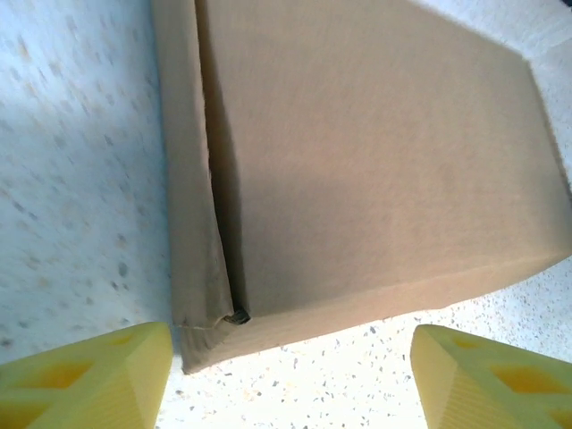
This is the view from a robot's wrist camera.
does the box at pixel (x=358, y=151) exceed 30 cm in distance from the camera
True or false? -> False.
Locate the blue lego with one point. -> Not in view.
